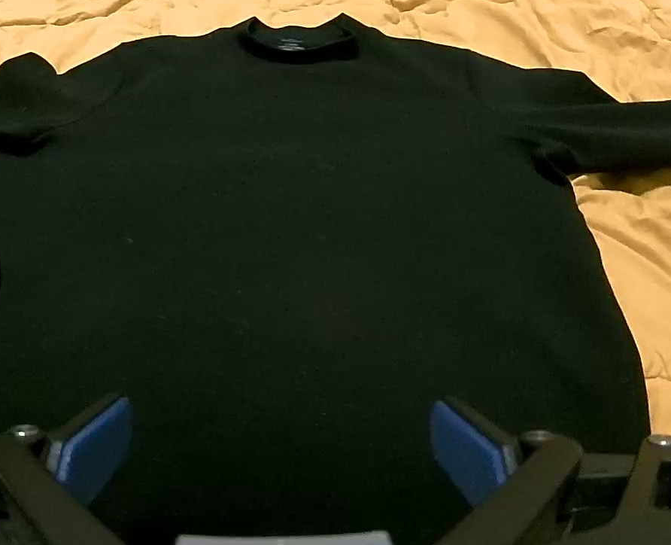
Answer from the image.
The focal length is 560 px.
When point (339, 109) and point (285, 482) are compared by camera distance, the farther is point (339, 109).
Looking through the camera, point (374, 170) is about 43.5 cm away.
As the crow flies, point (32, 130) to point (339, 109) is 30.3 cm.
Point (389, 277) is more remote from the camera than point (268, 395) by 6.0 cm.
Looking through the camera, point (185, 376) is about 29.4 cm away.
From the viewpoint of this photo, point (32, 130) is 48.3 cm away.
The Euclidean distance from point (374, 170) to point (268, 395) measures 21.7 cm.
